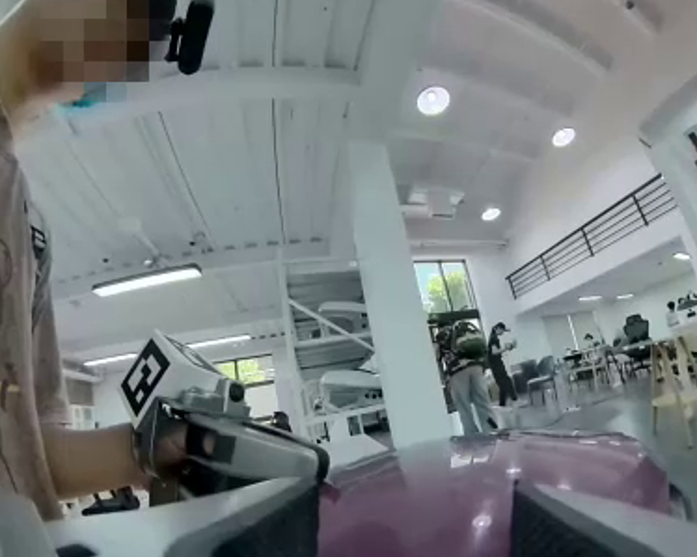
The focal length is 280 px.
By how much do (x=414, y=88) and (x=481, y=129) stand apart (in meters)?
2.025

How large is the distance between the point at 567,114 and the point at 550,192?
6.661 feet

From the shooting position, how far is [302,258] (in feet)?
10.919

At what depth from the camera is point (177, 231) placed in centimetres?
275.0

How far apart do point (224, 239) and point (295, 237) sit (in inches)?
29.41

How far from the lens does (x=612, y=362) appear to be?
3.459 metres

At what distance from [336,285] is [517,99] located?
20.175 ft

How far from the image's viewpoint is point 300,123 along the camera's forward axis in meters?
1.991

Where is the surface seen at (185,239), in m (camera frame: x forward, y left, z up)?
(2.890, 1.673, 0.446)

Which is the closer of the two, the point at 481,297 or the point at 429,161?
the point at 429,161

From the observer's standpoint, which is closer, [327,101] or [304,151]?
[327,101]

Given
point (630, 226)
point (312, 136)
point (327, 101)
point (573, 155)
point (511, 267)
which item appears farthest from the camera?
point (511, 267)

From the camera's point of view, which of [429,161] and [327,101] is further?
[429,161]

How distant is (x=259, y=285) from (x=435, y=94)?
13.150ft

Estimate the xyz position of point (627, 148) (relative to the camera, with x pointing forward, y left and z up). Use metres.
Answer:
(4.241, -5.668, 3.285)

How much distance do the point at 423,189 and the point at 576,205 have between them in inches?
149.53

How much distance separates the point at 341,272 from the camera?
5.889 ft

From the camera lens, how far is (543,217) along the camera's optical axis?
6.532m

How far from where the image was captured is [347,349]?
1888mm

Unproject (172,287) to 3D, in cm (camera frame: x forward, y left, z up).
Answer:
(367.7, 235.5, -3.9)

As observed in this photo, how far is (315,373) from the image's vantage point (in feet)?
8.597

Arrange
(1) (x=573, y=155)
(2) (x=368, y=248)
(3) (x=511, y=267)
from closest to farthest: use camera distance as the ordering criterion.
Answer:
(2) (x=368, y=248)
(1) (x=573, y=155)
(3) (x=511, y=267)

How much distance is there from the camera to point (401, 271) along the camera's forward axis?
150.4 centimetres
